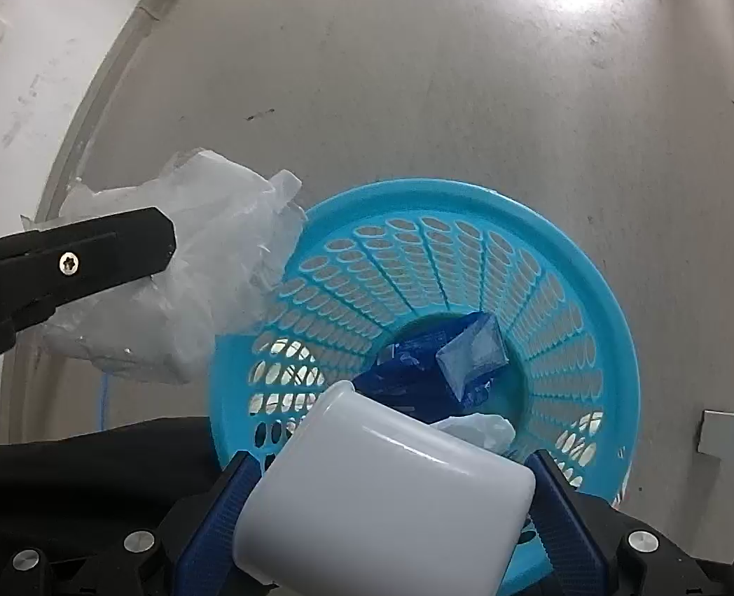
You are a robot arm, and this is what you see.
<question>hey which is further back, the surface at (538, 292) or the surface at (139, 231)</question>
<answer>the surface at (538, 292)</answer>
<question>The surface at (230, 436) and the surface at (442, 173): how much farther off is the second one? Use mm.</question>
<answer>259 mm</answer>
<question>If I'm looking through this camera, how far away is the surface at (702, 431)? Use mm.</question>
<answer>366 mm</answer>
